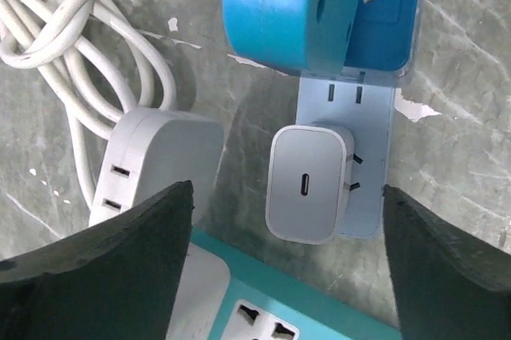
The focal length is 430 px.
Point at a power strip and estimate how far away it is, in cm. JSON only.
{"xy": [287, 331], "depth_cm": 19.9}
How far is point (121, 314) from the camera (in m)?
0.092
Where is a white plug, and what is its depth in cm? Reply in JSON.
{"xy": [310, 166], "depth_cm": 15.3}
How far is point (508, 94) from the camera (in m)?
0.205
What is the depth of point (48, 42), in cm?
20.8
